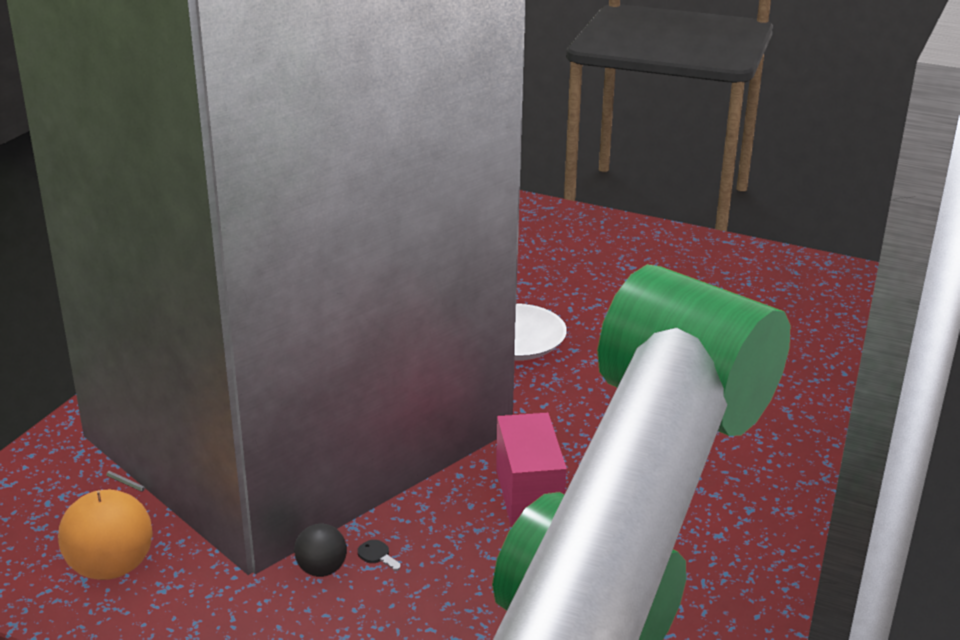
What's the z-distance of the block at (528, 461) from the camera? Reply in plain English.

From the viewpoint of this photo, the block at (528, 461) is 113.2 cm away.

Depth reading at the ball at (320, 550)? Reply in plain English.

The ball at (320, 550) lies at roughly 106.4 cm from the camera.

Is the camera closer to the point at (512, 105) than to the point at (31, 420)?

yes

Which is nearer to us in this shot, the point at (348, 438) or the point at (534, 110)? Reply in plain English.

Between the point at (348, 438) and the point at (534, 110), the one more in the foreground is the point at (348, 438).

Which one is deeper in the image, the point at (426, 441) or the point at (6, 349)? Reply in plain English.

Of the point at (6, 349) and the point at (426, 441), the more remote from the camera is the point at (6, 349).

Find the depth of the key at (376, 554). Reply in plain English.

The range from the camera to the key at (376, 554) is 111.0 cm.

